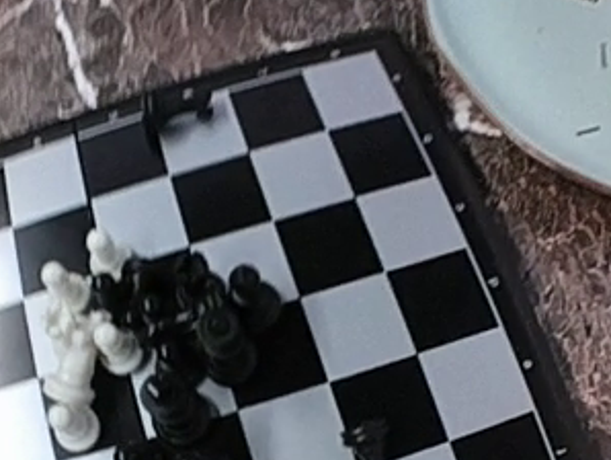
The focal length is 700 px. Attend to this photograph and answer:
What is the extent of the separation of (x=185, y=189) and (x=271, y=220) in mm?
35

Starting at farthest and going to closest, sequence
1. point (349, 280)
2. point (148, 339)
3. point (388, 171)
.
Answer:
point (388, 171)
point (349, 280)
point (148, 339)

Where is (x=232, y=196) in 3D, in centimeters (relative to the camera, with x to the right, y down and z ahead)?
(-2.7, -1.3, 26.1)

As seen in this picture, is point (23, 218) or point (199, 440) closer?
point (199, 440)

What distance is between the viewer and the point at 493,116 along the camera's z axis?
0.272m

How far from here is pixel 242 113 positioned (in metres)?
0.278

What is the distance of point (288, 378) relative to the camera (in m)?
0.229

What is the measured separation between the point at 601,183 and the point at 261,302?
139 mm

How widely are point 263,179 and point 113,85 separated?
0.095 metres

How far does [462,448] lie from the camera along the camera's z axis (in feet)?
0.716

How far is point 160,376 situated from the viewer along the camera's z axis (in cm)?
21.0

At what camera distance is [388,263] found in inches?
9.77

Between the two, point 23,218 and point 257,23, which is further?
point 257,23

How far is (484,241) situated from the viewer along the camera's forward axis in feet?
0.826

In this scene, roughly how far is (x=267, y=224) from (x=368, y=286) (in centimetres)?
4.3

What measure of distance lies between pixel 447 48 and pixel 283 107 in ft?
0.242

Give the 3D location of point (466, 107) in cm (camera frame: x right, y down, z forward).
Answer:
(7.0, -5.4, 29.9)

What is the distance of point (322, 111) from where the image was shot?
0.278 metres

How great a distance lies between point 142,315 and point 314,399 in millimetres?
63

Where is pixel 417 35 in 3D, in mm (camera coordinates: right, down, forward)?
(52, -91, 318)

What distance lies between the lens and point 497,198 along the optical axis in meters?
0.279

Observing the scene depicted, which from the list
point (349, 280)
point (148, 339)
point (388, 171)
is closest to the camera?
point (148, 339)

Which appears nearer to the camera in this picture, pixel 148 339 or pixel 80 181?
pixel 148 339
